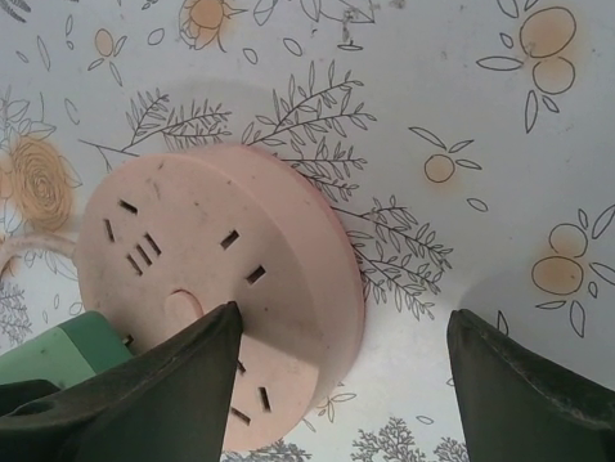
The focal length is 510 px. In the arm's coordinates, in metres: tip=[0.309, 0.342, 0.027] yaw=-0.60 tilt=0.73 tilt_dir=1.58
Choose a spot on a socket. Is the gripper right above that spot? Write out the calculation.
Socket: at (212, 270)
Spot straight below the gripper: (344, 319)
Gap right in the picture ≈ -0.036 m
Gap up in the picture ≈ 0.013 m
Picture right, in the arm's axes = (cos(yaw), sin(yaw)) = (cos(-0.60), sin(-0.60)) = (0.825, -0.565)
Picture up, in the arm's axes = (-sin(yaw), cos(yaw)) = (0.565, 0.825)
Move = gap right × picture right + gap up × picture up = -0.036 × (0.825, -0.565) + 0.013 × (0.565, 0.825) = (-0.022, 0.031) m
Target = tip + move = (0.309, 0.342) + (-0.022, 0.031) = (0.287, 0.373) m
Length of the move = √((-0.022)² + 0.031²) = 0.038 m
Lined up (within 0.02 m)? 0.038 ≥ 0.02, so no
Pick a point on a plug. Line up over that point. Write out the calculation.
Plug: at (53, 350)
Spot straight below the gripper: (344, 319)
Gap right in the picture ≈ -0.078 m
Gap up in the picture ≈ -0.011 m
Picture right, in the arm's axes = (cos(yaw), sin(yaw)) = (cos(-0.60), sin(-0.60)) = (0.825, -0.565)
Picture up, in the arm's axes = (-sin(yaw), cos(yaw)) = (0.565, 0.825)
Move = gap right × picture right + gap up × picture up = -0.078 × (0.825, -0.565) + (-0.011) × (0.565, 0.825) = (-0.071, 0.035) m
Target = tip + move = (0.309, 0.342) + (-0.071, 0.035) = (0.238, 0.377) m
Length of the move = √((-0.071)² + 0.035²) = 0.079 m
Lined up to begin with (within 0.02 m)? 0.079 ≥ 0.02, so no
